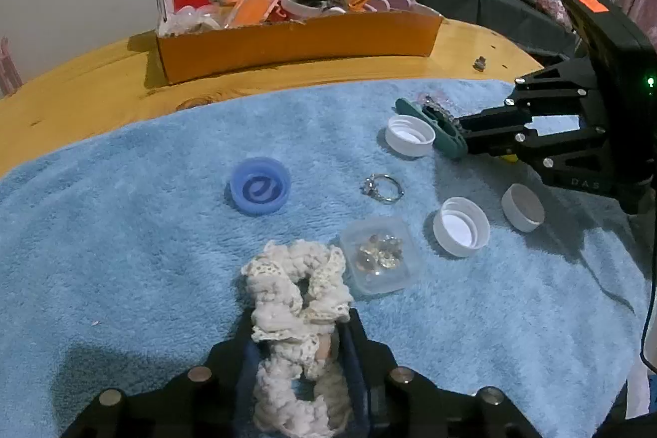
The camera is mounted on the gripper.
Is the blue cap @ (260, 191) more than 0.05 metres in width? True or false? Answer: False
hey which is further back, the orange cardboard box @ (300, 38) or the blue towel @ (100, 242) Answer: The orange cardboard box is further.
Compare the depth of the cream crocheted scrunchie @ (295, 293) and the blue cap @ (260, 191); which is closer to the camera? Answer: The cream crocheted scrunchie is closest.
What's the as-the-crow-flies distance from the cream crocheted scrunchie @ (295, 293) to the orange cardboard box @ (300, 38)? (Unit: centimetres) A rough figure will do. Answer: Approximately 21 centimetres.
